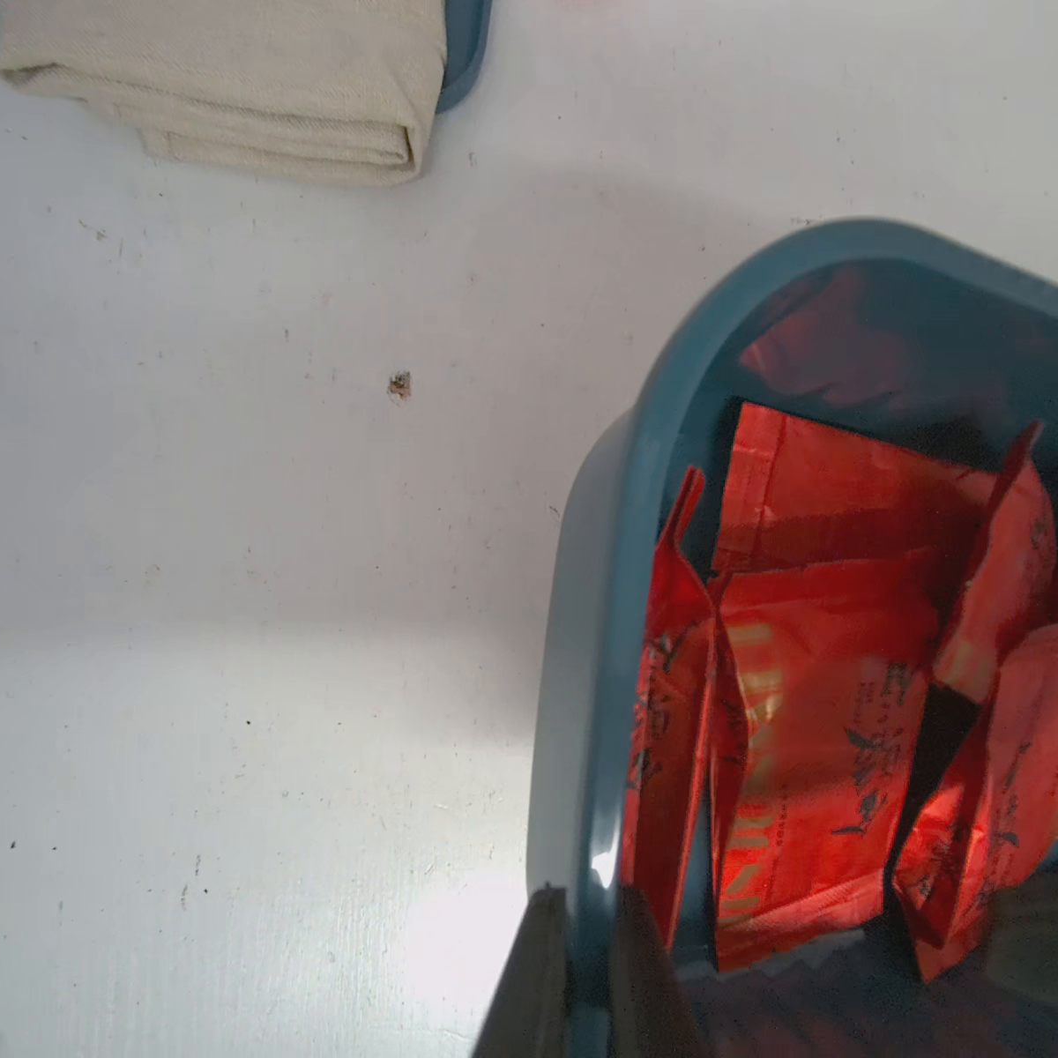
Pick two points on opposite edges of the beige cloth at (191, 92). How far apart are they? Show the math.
Actual size ≈ 15.8 cm
Edges: (26, 92), (438, 92)
Size in the image = 438 - 26 = 412 px
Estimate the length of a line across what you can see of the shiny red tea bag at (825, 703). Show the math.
Actual size ≈ 9.8 cm
Edges: (816, 936), (831, 562)
Size in the image = sqrt((831 - 816)^2 + (936 - 562)^2) = 374 px
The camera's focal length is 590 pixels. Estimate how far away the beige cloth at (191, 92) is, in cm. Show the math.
Distance from the camera = focal length * actual size / size in the image = 590 * 15.8 / 412 = 22.6 cm
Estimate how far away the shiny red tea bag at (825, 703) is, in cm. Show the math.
Distance from the camera = focal length * actual size / size in the image = 590 * 9.8 / 374 = 15.5 cm
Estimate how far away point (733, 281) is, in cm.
9.4
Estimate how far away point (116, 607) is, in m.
0.22
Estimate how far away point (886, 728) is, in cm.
15.7
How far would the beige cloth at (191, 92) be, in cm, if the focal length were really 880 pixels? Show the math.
Distance from the camera = focal length * actual size / size in the image = 880 * 15.8 / 412 = 33.7 cm
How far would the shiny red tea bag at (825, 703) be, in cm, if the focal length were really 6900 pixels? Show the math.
Distance from the camera = focal length * actual size / size in the image = 6900 * 9.8 / 374 = 180.8 cm
